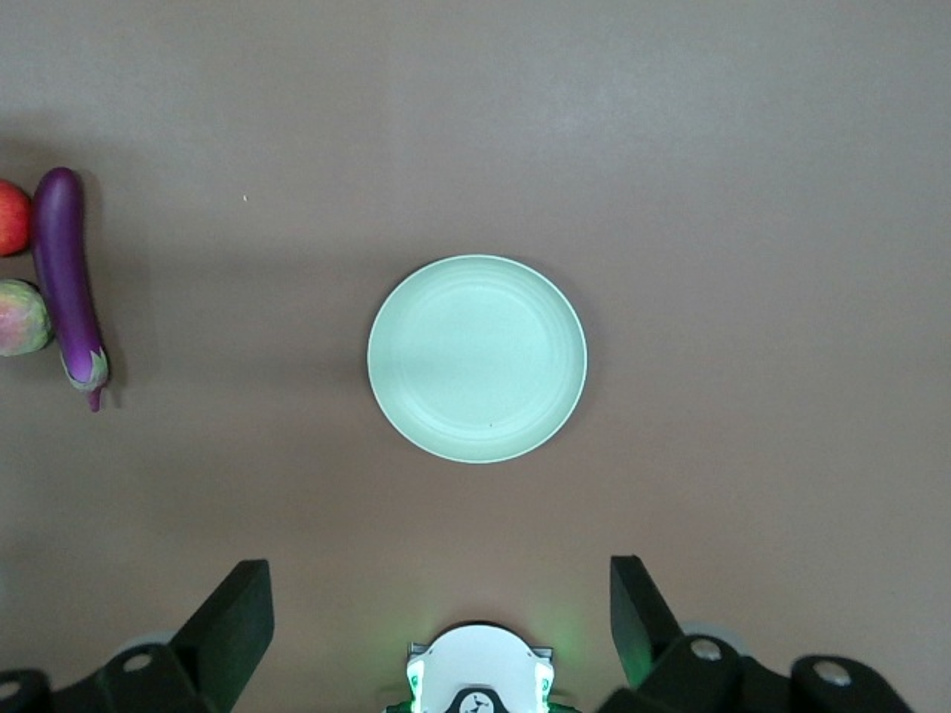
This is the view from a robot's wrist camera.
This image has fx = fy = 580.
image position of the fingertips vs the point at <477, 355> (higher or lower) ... lower
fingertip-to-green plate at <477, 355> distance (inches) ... 18
